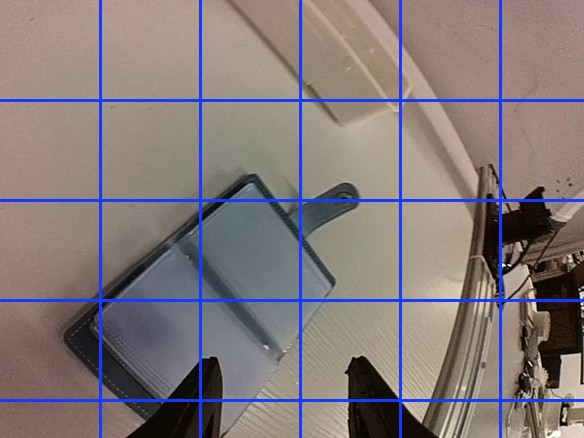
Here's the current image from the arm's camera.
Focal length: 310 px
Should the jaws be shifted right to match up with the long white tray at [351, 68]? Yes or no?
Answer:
yes
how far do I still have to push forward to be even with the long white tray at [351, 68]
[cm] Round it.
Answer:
22 cm
